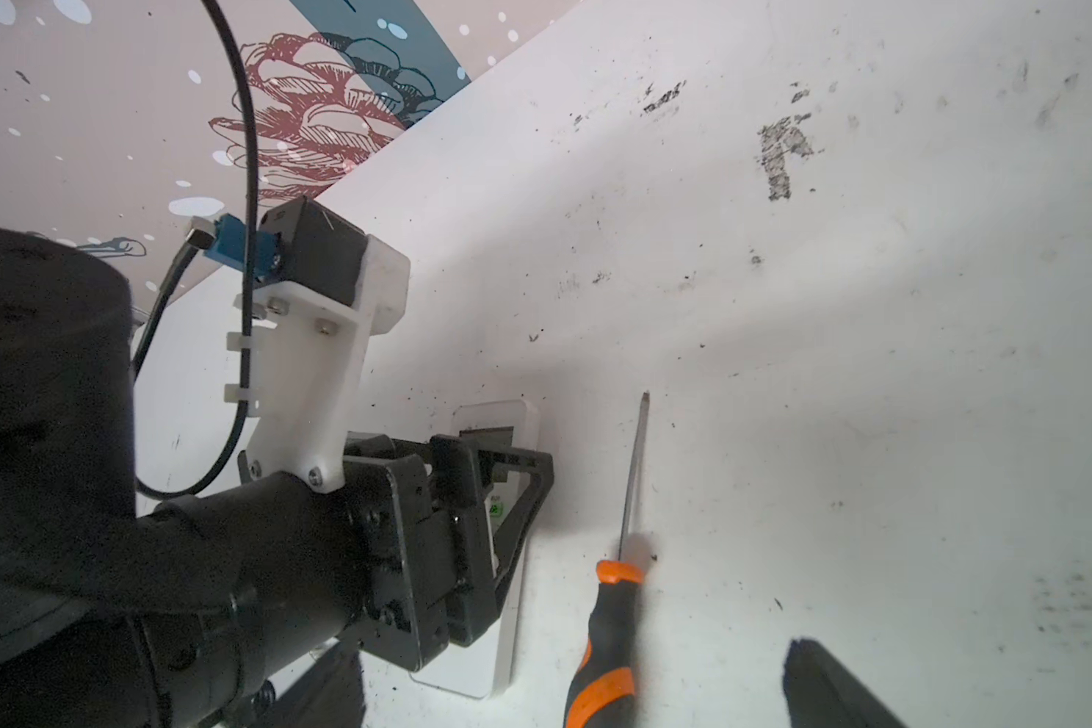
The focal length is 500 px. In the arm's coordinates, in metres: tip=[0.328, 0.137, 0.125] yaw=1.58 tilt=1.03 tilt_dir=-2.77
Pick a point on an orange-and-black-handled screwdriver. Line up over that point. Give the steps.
Orange-and-black-handled screwdriver: at (598, 682)
Going straight down, the gripper lands at: (731, 655)
Error right in the picture ≈ -0.044 m
Error up in the picture ≈ -0.008 m
Picture right, in the arm's axes = (cos(yaw), sin(yaw)) = (cos(1.58), sin(1.58)) = (-0.009, 1.000)
Picture up, in the arm's axes = (-sin(yaw), cos(yaw)) = (-1.000, -0.009)
Move = error right × picture right + error up × picture up = -0.044 × (-0.009, 1.000) + (-0.008) × (-1.000, -0.009) = (0.008, -0.044) m
New position = tip + move = (0.328, 0.137) + (0.008, -0.044) = (0.336, 0.093) m
Distance to move = √(0.008² + (-0.044)²) = 0.045 m
Lined up to begin with (within 0.02 m)? 0.045 ≥ 0.02, so no
